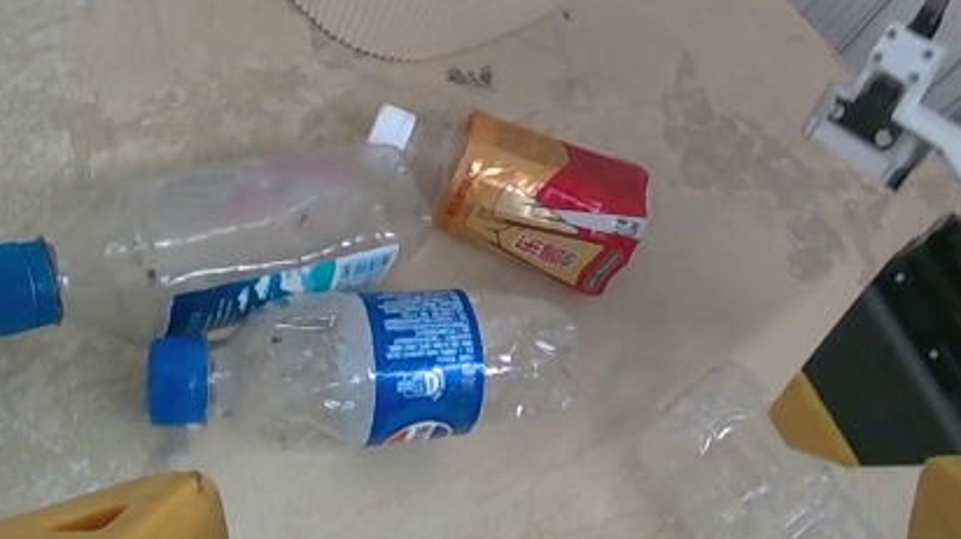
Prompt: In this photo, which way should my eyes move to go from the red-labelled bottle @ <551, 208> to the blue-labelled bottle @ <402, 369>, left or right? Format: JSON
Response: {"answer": "left"}

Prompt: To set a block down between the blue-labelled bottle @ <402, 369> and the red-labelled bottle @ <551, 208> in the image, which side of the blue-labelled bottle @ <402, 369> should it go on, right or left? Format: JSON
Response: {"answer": "right"}

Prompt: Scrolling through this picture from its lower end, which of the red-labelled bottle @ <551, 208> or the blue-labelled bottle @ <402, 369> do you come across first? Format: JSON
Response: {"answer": "the blue-labelled bottle"}

